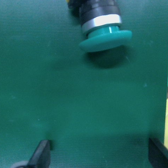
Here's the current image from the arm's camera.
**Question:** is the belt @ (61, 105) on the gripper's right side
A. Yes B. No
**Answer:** B

